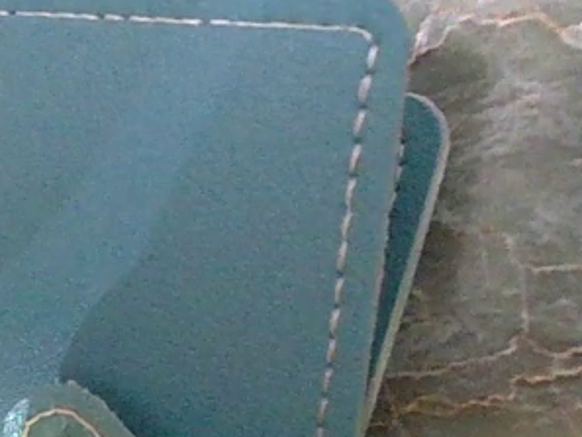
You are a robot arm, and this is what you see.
So how far away from us is point column 130, row 187 in this picture? (in centimetres)
I'd estimate 7.7 centimeters.
Between point column 181, row 142 and point column 257, row 144, what's the distance? (in centimetres)
It's about 0.8 centimeters.
Let me know the depth of point column 257, row 144. (in centimetres)
Roughly 7.3 centimeters from the viewpoint.
Looking at this photo, what's the depth of point column 508, row 245? (in centimetres)
I'd say 8.4 centimeters.
From the viewpoint of this shot, is point column 51, row 232 under 12 centimeters away?
yes
Estimate the true distance between point column 51, row 232 and point column 40, row 312. (in centimetres)
It's about 1.0 centimeters.
